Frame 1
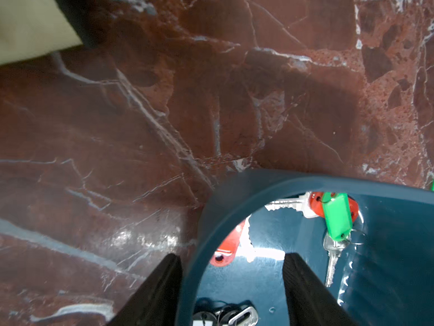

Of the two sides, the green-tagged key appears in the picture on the right.
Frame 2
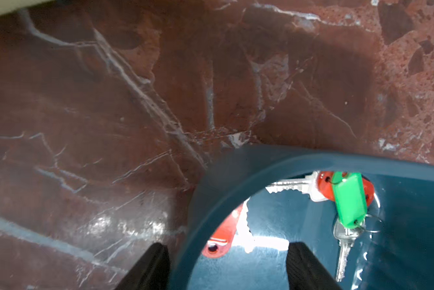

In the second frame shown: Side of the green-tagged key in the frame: right.
